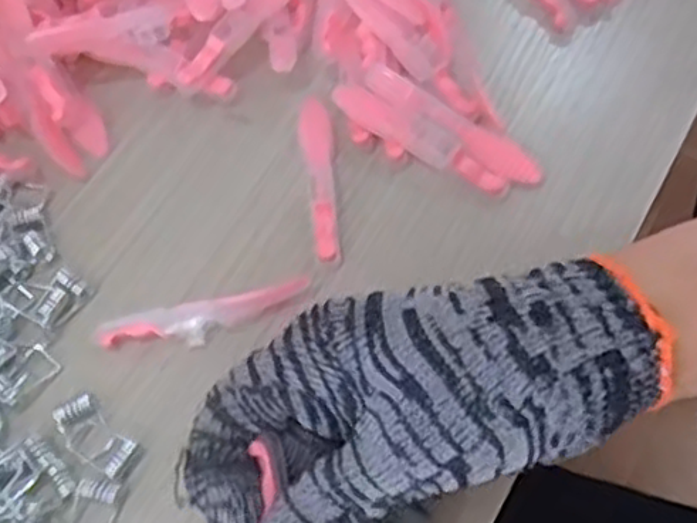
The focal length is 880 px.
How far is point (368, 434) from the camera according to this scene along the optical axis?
243 mm

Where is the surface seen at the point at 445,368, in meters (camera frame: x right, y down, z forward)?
(0.025, 0.028, 0.234)

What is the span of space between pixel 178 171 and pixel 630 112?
186 mm

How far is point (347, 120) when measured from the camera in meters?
0.36

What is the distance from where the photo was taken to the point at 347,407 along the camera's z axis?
253mm

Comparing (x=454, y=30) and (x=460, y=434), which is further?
(x=454, y=30)

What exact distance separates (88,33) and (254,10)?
2.71 inches

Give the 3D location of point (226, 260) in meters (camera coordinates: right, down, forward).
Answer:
(-0.048, 0.000, 0.343)

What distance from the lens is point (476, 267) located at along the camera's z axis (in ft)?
1.09

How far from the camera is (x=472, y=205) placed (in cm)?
34.5

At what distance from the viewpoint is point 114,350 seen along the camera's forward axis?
12.53 inches

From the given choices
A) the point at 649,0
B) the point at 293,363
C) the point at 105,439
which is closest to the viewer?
the point at 293,363

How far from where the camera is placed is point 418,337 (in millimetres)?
241

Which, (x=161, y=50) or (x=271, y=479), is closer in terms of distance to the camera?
(x=271, y=479)

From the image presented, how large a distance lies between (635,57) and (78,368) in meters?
0.26

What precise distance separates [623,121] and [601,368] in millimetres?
158

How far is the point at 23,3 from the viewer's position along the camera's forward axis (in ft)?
1.19

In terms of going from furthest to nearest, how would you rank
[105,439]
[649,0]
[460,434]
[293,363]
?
[649,0] → [105,439] → [293,363] → [460,434]

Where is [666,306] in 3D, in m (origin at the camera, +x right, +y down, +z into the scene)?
(0.091, 0.013, 0.254)

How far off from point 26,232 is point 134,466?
103 mm

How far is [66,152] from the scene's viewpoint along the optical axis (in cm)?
35.4

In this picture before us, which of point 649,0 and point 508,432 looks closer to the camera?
point 508,432

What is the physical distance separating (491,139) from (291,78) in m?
0.09
